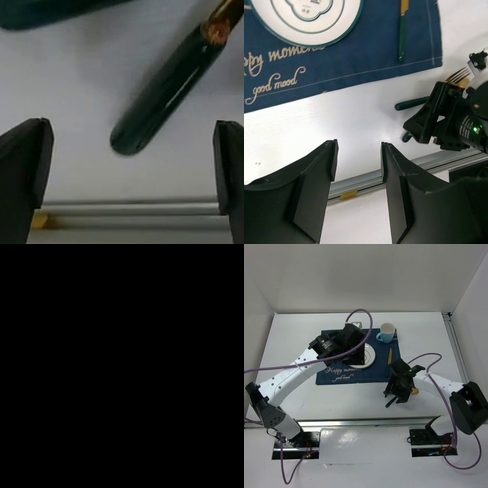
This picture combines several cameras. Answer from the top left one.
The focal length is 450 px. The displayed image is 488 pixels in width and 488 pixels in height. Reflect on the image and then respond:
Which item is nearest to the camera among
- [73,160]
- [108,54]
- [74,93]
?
[108,54]

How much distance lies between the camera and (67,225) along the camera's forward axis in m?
0.30

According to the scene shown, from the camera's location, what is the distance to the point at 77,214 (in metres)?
0.28

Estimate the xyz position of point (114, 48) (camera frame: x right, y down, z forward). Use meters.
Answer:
(-0.002, -0.026, 0.153)

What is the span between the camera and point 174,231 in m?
0.26

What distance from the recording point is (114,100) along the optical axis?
0.577 ft

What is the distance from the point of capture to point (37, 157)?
146 mm

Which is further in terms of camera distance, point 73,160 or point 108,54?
point 73,160

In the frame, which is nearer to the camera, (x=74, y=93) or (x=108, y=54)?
(x=108, y=54)

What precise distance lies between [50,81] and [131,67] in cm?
3.7

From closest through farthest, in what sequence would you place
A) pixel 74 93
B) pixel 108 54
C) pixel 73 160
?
pixel 108 54 → pixel 74 93 → pixel 73 160

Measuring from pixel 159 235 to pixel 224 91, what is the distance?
0.442ft

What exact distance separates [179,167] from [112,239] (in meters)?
0.10

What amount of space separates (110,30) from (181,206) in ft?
0.39

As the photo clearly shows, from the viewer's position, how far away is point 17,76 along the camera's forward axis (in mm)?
181

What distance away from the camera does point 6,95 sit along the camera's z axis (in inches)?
7.66

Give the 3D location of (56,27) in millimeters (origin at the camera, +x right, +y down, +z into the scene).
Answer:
(-23, -33, 153)

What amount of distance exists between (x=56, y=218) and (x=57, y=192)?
4.9 cm

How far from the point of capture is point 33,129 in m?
0.14

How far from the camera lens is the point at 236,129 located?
13.3cm

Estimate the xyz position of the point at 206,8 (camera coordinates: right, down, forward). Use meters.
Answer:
(0.025, -0.034, 0.128)

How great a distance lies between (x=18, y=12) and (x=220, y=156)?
7.9 centimetres
